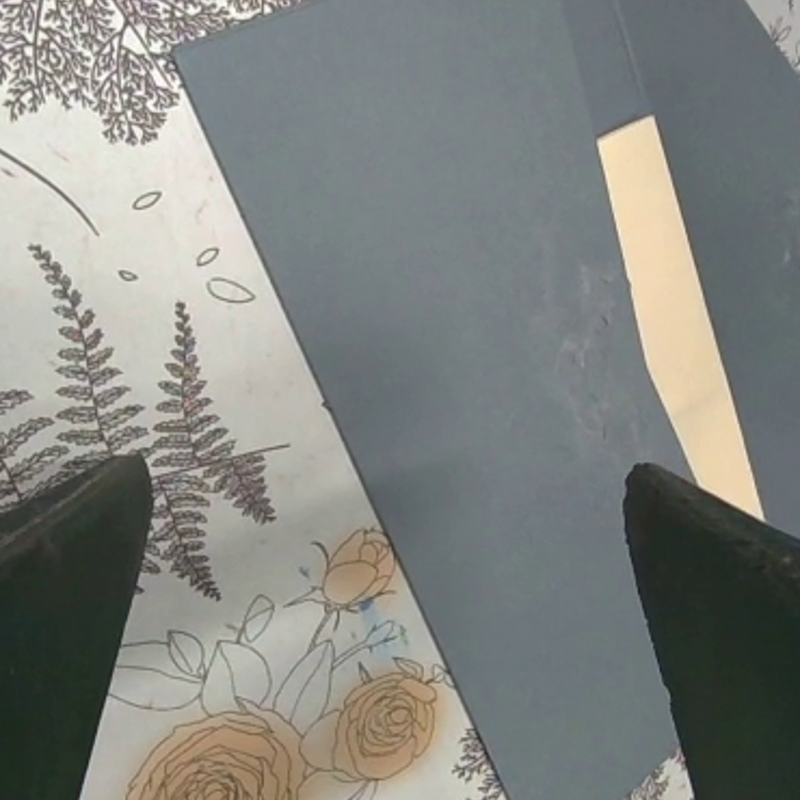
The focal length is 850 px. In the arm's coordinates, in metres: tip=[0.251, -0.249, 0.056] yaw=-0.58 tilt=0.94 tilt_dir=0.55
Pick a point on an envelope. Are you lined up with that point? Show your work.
Envelope: at (452, 394)
Going straight down, the gripper lands at: (300, 454)
Error right in the picture ≈ 0.036 m
Error up in the picture ≈ 0.012 m
Picture right, in the arm's axes = (cos(yaw), sin(yaw)) = (cos(-0.58), sin(-0.58)) = (0.836, -0.548)
Picture up, in the arm's axes = (-sin(yaw), cos(yaw)) = (0.548, 0.836)
Move = error right × picture right + error up × picture up = 0.036 × (0.836, -0.548) + 0.012 × (0.548, 0.836) = (0.037, -0.010) m
Target = tip + move = (0.251, -0.249) + (0.037, -0.010) = (0.288, -0.259) m
Length of the move = √(0.037² + (-0.010)²) = 0.038 m
Lined up (within 0.02 m)? 0.038 ≥ 0.02, so no
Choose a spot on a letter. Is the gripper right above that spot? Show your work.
Letter: at (680, 329)
Going straight down, the gripper lands at: (300, 454)
Error right in the picture ≈ 0.105 m
Error up in the picture ≈ 0.027 m
Picture right, in the arm's axes = (cos(yaw), sin(yaw)) = (cos(-0.58), sin(-0.58)) = (0.836, -0.548)
Picture up, in the arm's axes = (-sin(yaw), cos(yaw)) = (0.548, 0.836)
Move = error right × picture right + error up × picture up = 0.105 × (0.836, -0.548) + 0.027 × (0.548, 0.836) = (0.103, -0.035) m
Target = tip + move = (0.251, -0.249) + (0.103, -0.035) = (0.354, -0.284) m
Length of the move = √(0.103² + (-0.035)²) = 0.109 m
Lined up (within 0.02 m)? 0.109 ≥ 0.02, so no
